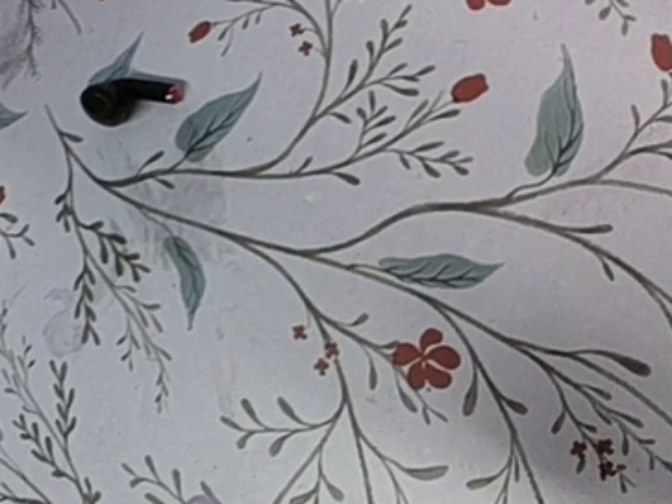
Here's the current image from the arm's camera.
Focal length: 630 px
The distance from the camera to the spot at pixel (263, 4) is 17.2 centimeters.
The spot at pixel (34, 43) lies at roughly 20.7 centimeters from the camera.
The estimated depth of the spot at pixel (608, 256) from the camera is 13.6 centimeters.
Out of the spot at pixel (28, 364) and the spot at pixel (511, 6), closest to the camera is the spot at pixel (511, 6).
